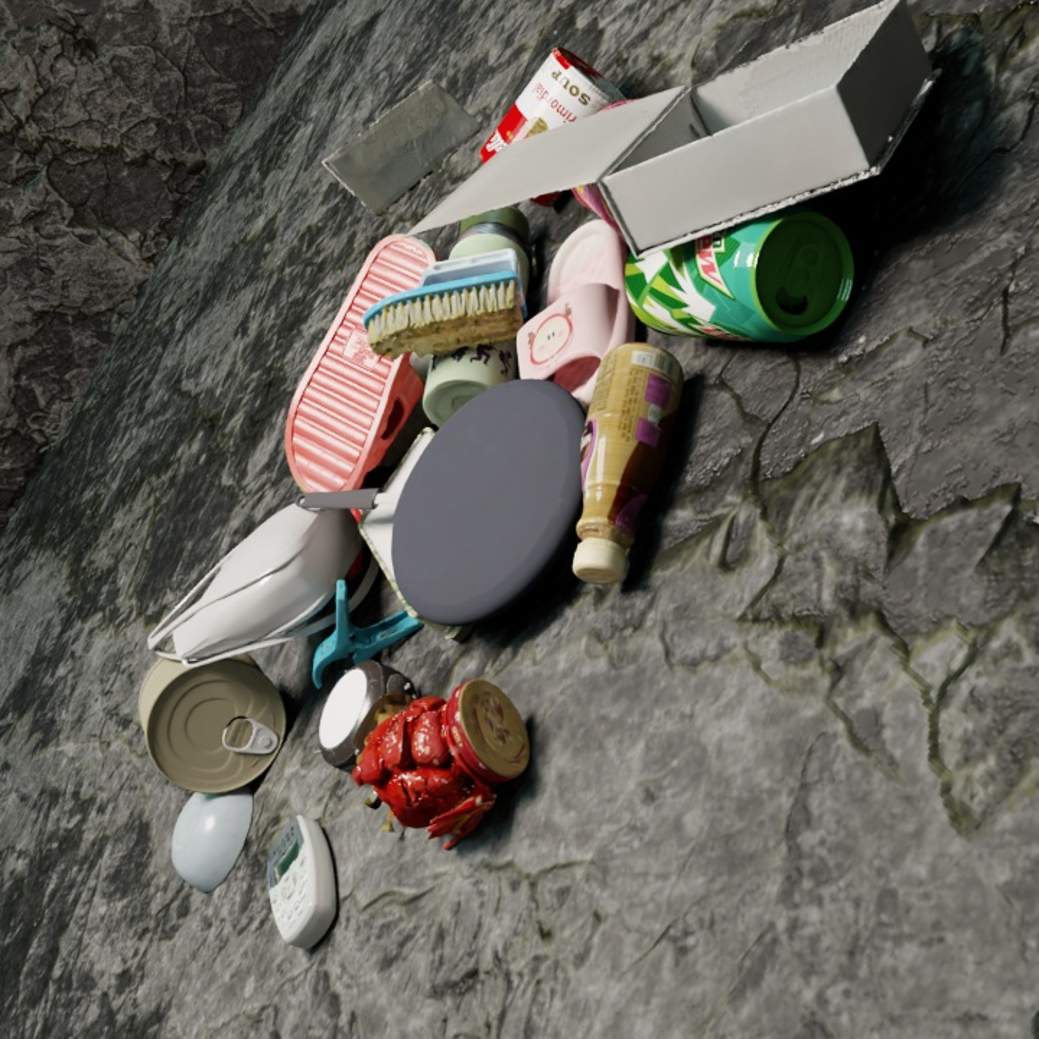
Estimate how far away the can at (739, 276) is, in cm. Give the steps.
Opposite edges: (637, 318), (854, 256)
Actual size across the line of sight ≈ 14.5 cm
Size in pixels = √((854 − 637)² + (318 − 256)²) = 226 px
Focal length ≈ 1320 px
Depth = focal length × actual size ÷ size in pixels = 1320 × 14.5 ÷ 226 = 84.7 cm
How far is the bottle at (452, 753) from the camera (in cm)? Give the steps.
Opposite edges: (505, 693), (389, 823)
Actual size across the line of sight ≈ 11.7 cm
Size in pixels = √((505 − 389)² + (823 − 693)²) = 174 px
Depth = focal length × actual size ÷ size in pixels = 1320 × 11.7 ÷ 174 = 88.8 cm
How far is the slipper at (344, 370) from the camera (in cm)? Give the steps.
Opposite edges: (432, 249), (302, 491)
Actual size across the line of sight ≈ 24.6 cm
Size in pixels = √((432 − 302)² + (491 − 249)²) = 275 px
Depth = focal length × actual size ÷ size in pixels = 1320 × 24.6 ÷ 275 = 118.1 cm
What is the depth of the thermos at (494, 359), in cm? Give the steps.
Opposite edges: (481, 214), (441, 425)
Actual size across the line of sight ≈ 19.2 cm
Size in pixels = √((481 − 441)² + (425 − 214)²) = 215 px
Depth = focal length × actual size ÷ size in pixels = 1320 × 19.2 ÷ 215 = 117.9 cm
